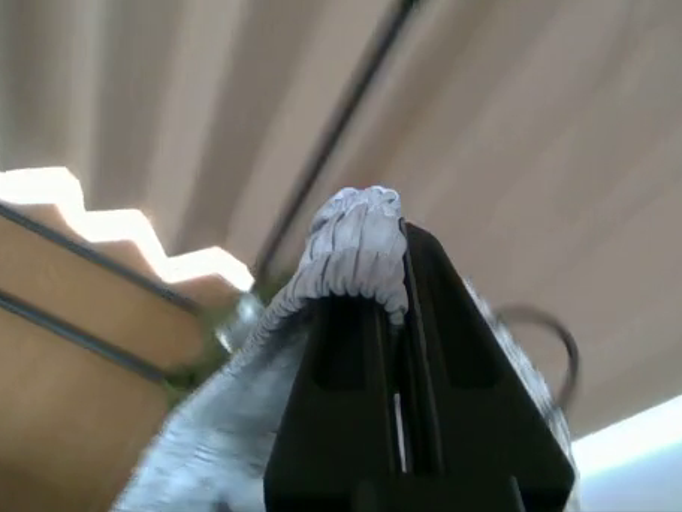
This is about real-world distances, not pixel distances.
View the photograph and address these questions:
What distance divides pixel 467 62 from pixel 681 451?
30.19 inches

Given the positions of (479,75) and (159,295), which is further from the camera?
(159,295)

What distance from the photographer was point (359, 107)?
0.769 meters

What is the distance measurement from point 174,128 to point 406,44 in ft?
1.364

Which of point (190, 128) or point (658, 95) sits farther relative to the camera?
point (190, 128)

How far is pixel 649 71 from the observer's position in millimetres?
618

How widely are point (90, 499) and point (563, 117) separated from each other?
877 millimetres

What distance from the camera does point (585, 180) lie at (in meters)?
0.745

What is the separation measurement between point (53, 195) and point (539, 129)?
2.864ft

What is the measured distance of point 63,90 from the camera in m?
0.815

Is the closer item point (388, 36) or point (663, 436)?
point (388, 36)

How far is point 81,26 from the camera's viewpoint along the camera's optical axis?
0.736 m

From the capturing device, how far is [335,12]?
26.47 inches

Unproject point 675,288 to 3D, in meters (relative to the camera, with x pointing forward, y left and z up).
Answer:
(0.818, -0.576, -0.055)

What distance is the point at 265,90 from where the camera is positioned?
782mm

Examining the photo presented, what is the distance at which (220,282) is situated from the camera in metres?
0.992

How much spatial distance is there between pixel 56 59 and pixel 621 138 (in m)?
0.867

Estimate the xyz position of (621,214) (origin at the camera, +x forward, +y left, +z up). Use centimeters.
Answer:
(76.6, -45.0, 6.6)

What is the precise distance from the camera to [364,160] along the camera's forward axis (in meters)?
0.837

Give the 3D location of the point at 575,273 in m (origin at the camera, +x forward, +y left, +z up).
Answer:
(0.878, -0.428, -0.031)

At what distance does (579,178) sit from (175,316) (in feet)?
2.405
